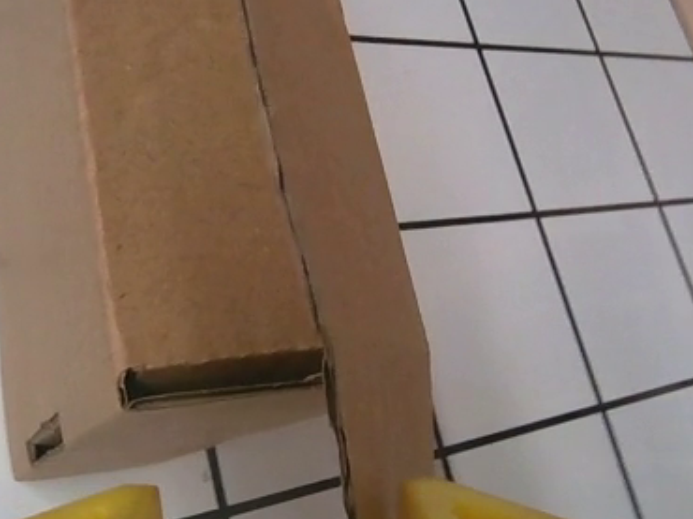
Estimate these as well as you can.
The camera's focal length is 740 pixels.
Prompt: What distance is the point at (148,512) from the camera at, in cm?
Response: Its depth is about 8.8 cm.

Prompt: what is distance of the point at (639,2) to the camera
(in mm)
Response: The point at (639,2) sits about 514 mm away.

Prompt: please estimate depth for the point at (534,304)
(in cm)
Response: 37.0 cm or so.

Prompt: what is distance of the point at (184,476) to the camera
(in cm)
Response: The depth is 25.5 cm.

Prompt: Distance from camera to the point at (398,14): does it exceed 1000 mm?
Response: No.

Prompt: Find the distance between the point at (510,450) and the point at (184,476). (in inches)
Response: 5.9 in or so.

